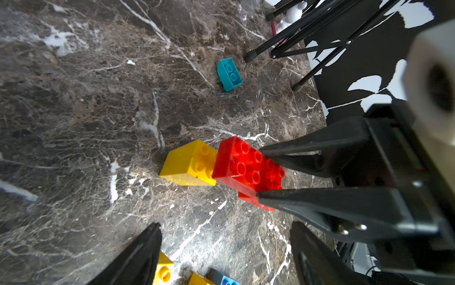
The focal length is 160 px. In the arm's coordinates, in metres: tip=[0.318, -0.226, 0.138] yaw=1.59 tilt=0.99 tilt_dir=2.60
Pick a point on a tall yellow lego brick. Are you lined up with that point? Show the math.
Tall yellow lego brick: at (188, 165)
Where the gripper would land if it went straight down: (158, 212)
Offset right in the picture ≈ -0.002 m
Offset up in the picture ≈ 0.041 m
Picture right, in the arm's axes = (cos(yaw), sin(yaw)) = (cos(1.59), sin(1.59)) = (-0.019, 1.000)
Picture up, in the arm's axes = (-sin(yaw), cos(yaw)) = (-1.000, -0.019)
Move = offset right × picture right + offset up × picture up = -0.002 × (-0.019, 1.000) + 0.041 × (-1.000, -0.019) = (-0.041, -0.003) m
Target = tip + move = (0.318, -0.226) + (-0.041, -0.003) = (0.277, -0.229) m
Distance to move = √((-0.041)² + (-0.003)²) = 0.041 m
Lined up (within 0.02 m)? 0.041 ≥ 0.02, so no
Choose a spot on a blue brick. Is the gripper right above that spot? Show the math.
Blue brick: at (228, 72)
Where the gripper would land if it went straight down: (158, 212)
Offset right in the picture ≈ 0.088 m
Offset up in the picture ≈ 0.210 m
Picture right, in the arm's axes = (cos(yaw), sin(yaw)) = (cos(1.59), sin(1.59)) = (-0.019, 1.000)
Picture up, in the arm's axes = (-sin(yaw), cos(yaw)) = (-1.000, -0.019)
Move = offset right × picture right + offset up × picture up = 0.088 × (-0.019, 1.000) + 0.210 × (-1.000, -0.019) = (-0.212, 0.084) m
Target = tip + move = (0.318, -0.226) + (-0.212, 0.084) = (0.106, -0.142) m
Distance to move = √((-0.212)² + 0.084²) = 0.228 m
Lined up (within 0.02 m)? 0.228 ≥ 0.02, so no
